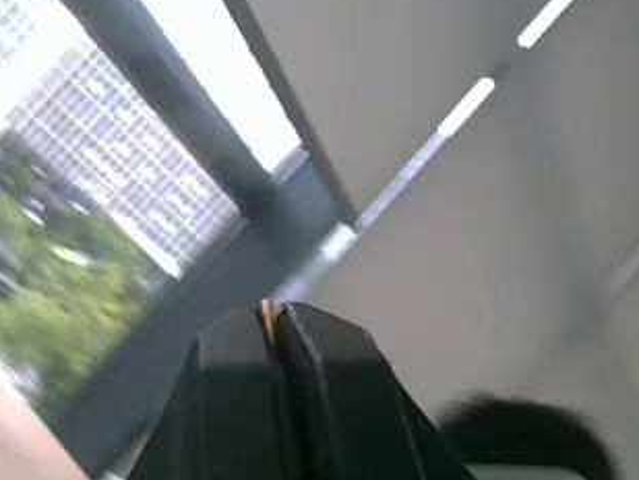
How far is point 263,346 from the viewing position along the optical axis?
83mm

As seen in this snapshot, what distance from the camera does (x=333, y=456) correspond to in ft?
0.21

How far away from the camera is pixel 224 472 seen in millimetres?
63

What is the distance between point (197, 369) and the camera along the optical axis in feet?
0.25

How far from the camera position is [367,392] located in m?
0.07

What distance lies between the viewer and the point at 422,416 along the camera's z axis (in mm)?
73

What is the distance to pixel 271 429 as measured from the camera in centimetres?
6.8
